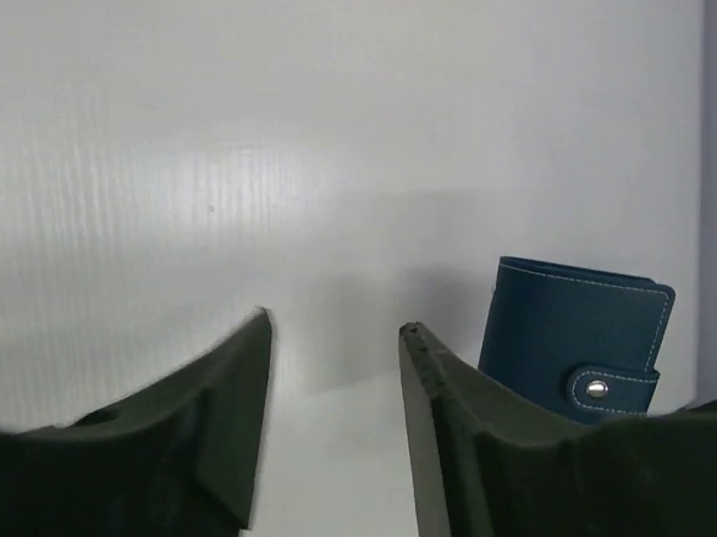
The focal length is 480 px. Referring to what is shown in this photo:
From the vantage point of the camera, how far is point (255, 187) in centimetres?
25.3

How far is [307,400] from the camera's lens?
27.6 centimetres

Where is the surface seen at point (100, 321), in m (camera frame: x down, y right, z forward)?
(0.024, -0.114, 0.210)

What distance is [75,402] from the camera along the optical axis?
0.673ft

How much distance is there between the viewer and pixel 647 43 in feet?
1.736

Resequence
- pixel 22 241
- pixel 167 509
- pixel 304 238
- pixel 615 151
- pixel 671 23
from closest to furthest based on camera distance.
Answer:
pixel 167 509, pixel 22 241, pixel 304 238, pixel 615 151, pixel 671 23

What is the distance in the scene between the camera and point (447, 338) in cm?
34.6

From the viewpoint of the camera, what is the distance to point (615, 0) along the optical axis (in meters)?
0.479

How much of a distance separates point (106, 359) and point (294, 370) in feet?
0.321

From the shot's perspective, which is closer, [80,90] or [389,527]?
[80,90]

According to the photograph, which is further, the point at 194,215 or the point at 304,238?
the point at 304,238

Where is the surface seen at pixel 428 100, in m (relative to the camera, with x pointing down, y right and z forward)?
(-0.115, 0.047, 0.327)

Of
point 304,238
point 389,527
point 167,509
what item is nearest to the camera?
point 167,509

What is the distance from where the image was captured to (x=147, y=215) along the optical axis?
0.221 m

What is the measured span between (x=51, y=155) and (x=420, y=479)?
0.628 ft

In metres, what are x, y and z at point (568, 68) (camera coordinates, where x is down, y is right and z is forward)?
(-0.181, 0.191, 0.432)

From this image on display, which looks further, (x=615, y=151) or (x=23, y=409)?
(x=615, y=151)

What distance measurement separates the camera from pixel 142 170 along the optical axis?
8.62 inches

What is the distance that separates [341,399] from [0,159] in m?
0.207

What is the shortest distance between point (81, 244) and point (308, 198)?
0.384 ft

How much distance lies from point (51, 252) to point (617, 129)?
1.675 feet

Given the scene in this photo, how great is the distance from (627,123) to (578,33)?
0.399 ft

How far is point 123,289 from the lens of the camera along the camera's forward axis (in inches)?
8.50
